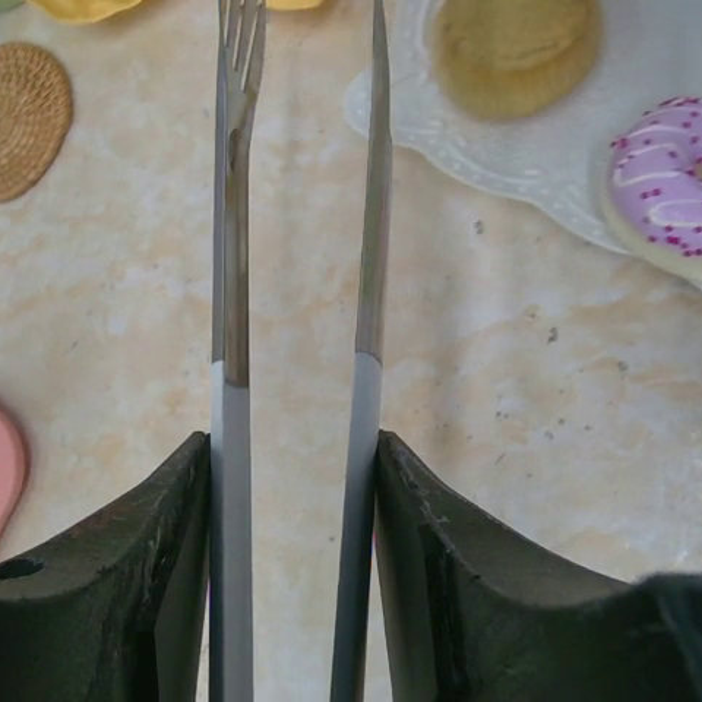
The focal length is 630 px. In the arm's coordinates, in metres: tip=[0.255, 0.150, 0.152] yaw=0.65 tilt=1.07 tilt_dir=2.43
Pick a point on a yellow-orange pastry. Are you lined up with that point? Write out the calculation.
Yellow-orange pastry: pixel (514, 44)
Spot straight below the gripper: (413, 452)
Error right in the image ≈ 0.053 m
Error up in the image ≈ 0.153 m
Image right, in the arm's axes = (cos(yaw), sin(yaw)) = (cos(0.65), sin(0.65)) = (0.796, 0.605)
Image up, in the arm's axes = (-sin(yaw), cos(yaw)) = (-0.605, 0.796)
Move = error right * image right + error up * image up = 0.053 * (0.796, 0.605) + 0.153 * (-0.605, 0.796) = (-0.050, 0.154) m
New position = tip + move = (0.255, 0.150) + (-0.050, 0.154) = (0.205, 0.304) m
Distance to move = sqrt((-0.050)^2 + 0.154^2) = 0.162 m
Lined up (within 0.02 m)? 0.162 >= 0.02, so no
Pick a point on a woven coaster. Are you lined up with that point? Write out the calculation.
Woven coaster: pixel (6, 116)
Spot straight below the gripper: (413, 452)
Error right in the image ≈ -0.235 m
Error up in the image ≈ 0.198 m
Image right, in the arm's axes = (cos(yaw), sin(yaw)) = (cos(0.65), sin(0.65)) = (0.796, 0.605)
Image up, in the arm's axes = (-sin(yaw), cos(yaw)) = (-0.605, 0.796)
Move = error right * image right + error up * image up = -0.235 * (0.796, 0.605) + 0.198 * (-0.605, 0.796) = (-0.307, 0.015) m
New position = tip + move = (0.255, 0.150) + (-0.307, 0.015) = (-0.052, 0.165) m
Distance to move = sqrt((-0.307)^2 + 0.015^2) = 0.307 m
Lined up (within 0.02 m)? 0.307 >= 0.02, so no
